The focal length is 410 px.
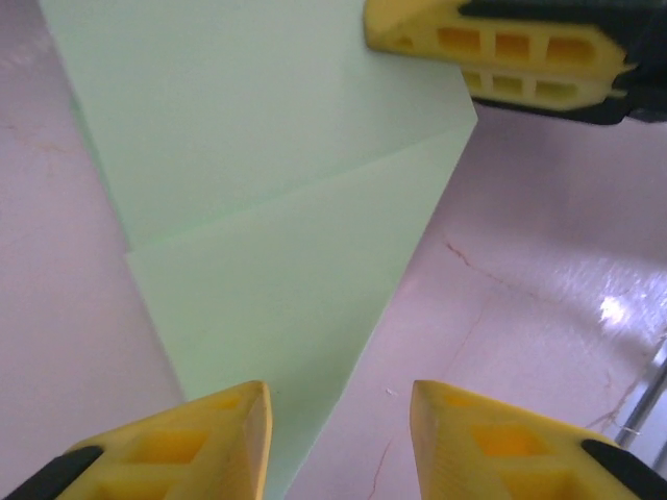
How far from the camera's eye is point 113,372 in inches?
4.74

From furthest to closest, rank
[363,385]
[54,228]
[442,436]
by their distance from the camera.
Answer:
[363,385] > [54,228] > [442,436]

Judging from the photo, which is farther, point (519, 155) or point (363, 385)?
point (519, 155)

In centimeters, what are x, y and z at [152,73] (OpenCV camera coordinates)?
(-5.4, -5.2, 12.0)

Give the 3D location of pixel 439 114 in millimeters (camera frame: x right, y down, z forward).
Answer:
(28, -37, 111)

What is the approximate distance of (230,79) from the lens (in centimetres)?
11.9

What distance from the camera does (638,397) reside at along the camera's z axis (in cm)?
20.0

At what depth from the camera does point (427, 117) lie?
0.365ft

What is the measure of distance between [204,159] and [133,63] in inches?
1.42

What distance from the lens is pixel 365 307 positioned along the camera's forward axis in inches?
4.60

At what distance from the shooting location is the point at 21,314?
0.370 feet

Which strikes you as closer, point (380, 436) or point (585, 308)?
point (380, 436)

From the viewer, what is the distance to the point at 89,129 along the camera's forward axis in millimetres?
119

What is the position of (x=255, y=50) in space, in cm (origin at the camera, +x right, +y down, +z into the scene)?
(-2.3, -5.8, 11.8)

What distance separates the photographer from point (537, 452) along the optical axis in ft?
0.21

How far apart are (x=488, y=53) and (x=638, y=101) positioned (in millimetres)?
36

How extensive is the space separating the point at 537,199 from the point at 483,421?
137 mm

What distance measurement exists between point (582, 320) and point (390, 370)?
0.10 metres

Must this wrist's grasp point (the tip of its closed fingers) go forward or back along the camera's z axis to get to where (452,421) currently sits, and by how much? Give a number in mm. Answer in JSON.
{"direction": "back", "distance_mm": 23}

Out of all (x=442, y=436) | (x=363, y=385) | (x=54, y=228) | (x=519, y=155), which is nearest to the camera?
(x=442, y=436)

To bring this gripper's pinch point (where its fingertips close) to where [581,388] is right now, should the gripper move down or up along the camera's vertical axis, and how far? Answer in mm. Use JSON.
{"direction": "down", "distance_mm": 29}

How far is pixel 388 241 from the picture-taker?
0.11 metres

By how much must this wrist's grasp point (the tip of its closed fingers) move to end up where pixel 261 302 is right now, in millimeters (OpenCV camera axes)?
(-22, -20, 24)

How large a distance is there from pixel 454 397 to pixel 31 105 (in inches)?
5.29

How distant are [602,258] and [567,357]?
5.1 cm

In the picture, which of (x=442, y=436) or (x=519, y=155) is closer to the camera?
(x=442, y=436)

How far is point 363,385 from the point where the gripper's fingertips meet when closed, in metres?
0.06
